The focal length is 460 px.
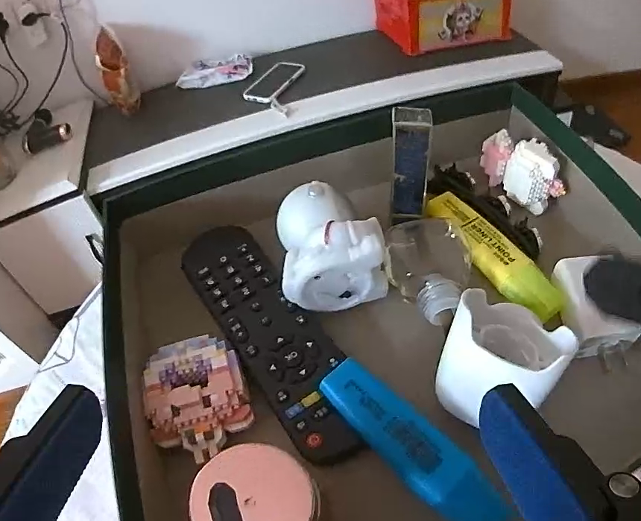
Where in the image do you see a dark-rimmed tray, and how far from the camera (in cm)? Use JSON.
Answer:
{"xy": [126, 362], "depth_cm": 19.9}

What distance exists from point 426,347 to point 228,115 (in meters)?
0.842

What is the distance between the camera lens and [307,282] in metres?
0.216

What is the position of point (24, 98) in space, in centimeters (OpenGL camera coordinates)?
(-76.2, 42.3, -95.9)

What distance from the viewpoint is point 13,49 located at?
85.9cm

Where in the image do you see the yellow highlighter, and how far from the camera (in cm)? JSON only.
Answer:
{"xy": [490, 250], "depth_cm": 24.0}

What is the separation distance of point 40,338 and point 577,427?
117.3cm

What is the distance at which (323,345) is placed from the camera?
21.8 cm

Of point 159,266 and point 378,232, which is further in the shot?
point 159,266

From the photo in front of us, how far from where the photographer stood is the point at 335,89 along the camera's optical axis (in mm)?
962

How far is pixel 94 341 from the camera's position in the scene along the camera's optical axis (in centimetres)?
25.0

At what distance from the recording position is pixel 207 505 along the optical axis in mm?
139

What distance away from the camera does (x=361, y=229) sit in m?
0.213

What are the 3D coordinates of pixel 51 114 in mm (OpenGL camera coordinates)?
(-678, 374, -983)

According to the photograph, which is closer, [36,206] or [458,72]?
[36,206]

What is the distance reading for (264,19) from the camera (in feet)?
3.472

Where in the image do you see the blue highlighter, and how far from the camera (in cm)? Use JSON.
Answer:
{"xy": [408, 437], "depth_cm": 17.7}

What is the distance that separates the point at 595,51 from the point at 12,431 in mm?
1985

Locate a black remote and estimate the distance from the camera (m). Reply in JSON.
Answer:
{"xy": [267, 340], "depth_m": 0.221}

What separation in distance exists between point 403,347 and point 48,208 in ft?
2.842

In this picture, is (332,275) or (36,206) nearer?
(332,275)
